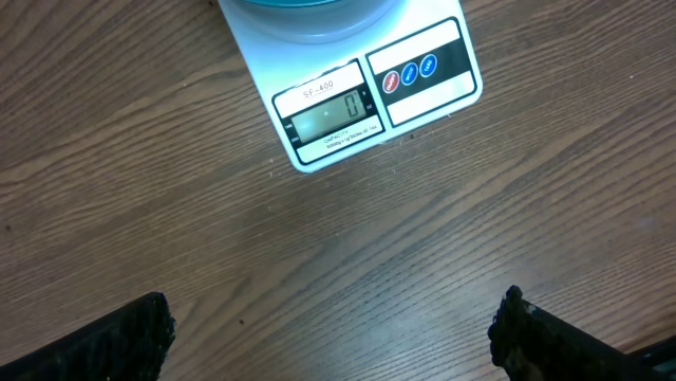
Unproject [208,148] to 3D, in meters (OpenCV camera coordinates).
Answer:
(-0.104, -0.034, 0.272)

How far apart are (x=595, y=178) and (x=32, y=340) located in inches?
19.66

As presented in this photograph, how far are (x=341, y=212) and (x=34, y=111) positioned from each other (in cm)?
25.5

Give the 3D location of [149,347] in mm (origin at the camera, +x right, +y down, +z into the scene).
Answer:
(-48, 40, 86)

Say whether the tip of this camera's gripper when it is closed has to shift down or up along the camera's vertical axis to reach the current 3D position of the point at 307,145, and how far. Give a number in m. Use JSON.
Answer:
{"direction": "up", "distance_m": 0.067}

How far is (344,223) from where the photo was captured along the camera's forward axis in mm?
282

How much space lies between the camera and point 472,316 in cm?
29.6

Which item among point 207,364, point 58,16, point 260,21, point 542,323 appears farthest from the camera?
point 207,364

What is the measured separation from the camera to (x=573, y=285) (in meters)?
0.291

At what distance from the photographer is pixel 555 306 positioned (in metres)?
0.294

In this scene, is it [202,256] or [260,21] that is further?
[202,256]

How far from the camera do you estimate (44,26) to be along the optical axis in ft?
0.842

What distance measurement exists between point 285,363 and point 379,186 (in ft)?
0.583

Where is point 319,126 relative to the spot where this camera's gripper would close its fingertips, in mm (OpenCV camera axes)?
(-14, -81, 156)

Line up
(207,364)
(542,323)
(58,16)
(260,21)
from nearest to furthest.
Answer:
(542,323)
(260,21)
(58,16)
(207,364)

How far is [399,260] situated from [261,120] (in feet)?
0.526

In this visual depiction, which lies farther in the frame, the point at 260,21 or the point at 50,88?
the point at 50,88

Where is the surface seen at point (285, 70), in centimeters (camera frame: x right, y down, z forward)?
(-3.8, -8.5, 24.1)

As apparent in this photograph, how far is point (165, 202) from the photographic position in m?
0.279

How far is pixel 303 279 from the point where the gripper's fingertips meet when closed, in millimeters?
202

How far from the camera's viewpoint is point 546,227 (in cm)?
28.3

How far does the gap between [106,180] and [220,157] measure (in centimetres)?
9.6

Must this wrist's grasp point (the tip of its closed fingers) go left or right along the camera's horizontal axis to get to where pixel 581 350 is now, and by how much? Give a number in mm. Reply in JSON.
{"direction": "right", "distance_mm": 48}

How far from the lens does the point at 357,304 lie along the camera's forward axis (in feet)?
0.965

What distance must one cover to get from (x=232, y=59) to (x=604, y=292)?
1.191 feet

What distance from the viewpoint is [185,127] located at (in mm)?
269

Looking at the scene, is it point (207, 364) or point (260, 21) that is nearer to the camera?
point (260, 21)
